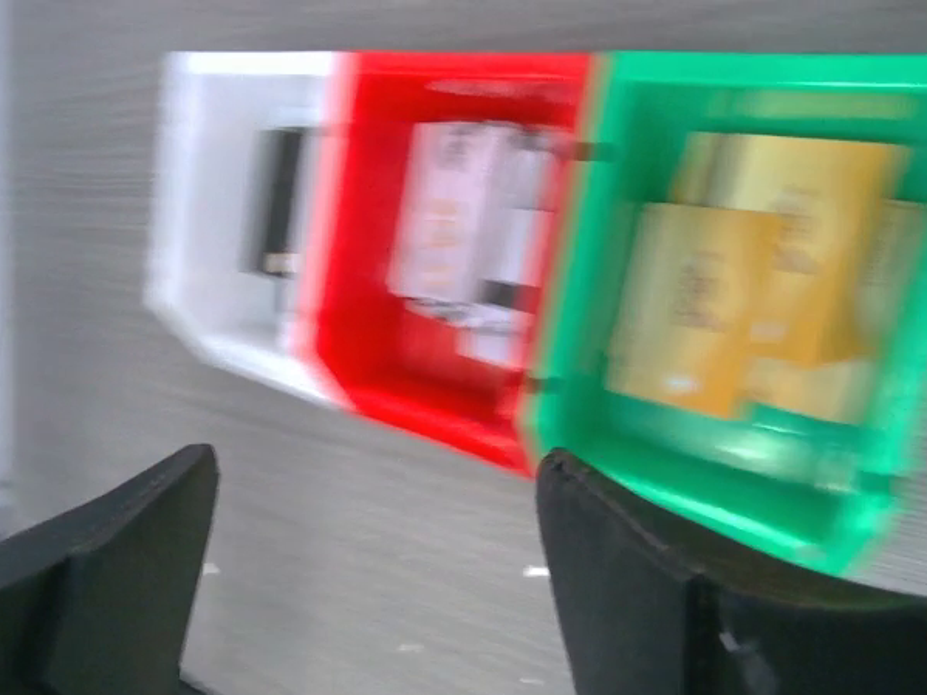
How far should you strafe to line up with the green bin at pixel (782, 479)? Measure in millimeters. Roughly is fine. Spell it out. right: one hundred seventy-two millimetres
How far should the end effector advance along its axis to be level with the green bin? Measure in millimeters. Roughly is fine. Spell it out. sixty-seven millimetres
